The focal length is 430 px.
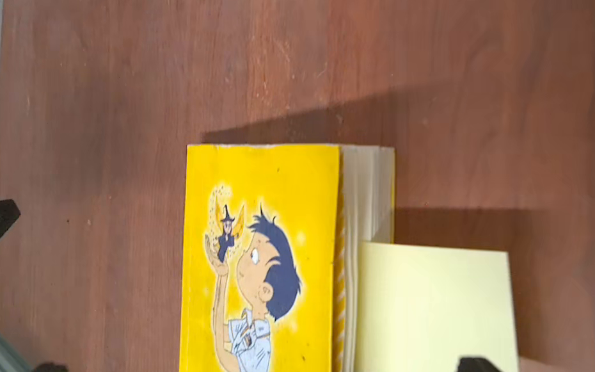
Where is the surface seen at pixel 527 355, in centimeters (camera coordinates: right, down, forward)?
(8.6, 5.8, 17.6)

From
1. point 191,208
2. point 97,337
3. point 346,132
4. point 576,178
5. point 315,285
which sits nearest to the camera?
point 576,178

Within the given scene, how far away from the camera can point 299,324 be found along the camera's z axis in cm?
20.1

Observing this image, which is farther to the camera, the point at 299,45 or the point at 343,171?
the point at 299,45

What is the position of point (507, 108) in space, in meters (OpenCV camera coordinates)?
(0.082, -0.030, 0.176)

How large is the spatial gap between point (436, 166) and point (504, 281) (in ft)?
0.171

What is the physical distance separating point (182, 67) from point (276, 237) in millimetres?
165

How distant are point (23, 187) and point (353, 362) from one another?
0.494m

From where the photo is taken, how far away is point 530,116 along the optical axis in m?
0.171

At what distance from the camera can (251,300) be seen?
22.4 cm

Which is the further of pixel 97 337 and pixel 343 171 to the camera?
pixel 97 337

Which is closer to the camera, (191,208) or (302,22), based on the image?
(302,22)

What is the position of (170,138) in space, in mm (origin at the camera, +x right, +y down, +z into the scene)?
(-97, -34, 318)

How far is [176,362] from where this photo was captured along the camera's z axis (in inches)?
12.47

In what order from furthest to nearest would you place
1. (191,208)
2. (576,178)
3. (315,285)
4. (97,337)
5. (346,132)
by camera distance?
(97,337)
(191,208)
(346,132)
(315,285)
(576,178)

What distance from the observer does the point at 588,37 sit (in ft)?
0.522

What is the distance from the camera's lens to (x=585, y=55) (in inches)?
6.28

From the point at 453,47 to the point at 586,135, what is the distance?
5.9 centimetres

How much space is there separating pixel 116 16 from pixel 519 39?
335mm

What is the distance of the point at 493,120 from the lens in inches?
7.06

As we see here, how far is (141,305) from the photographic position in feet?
1.133

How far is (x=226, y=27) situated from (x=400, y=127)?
142mm

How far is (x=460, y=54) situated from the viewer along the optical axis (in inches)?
7.33
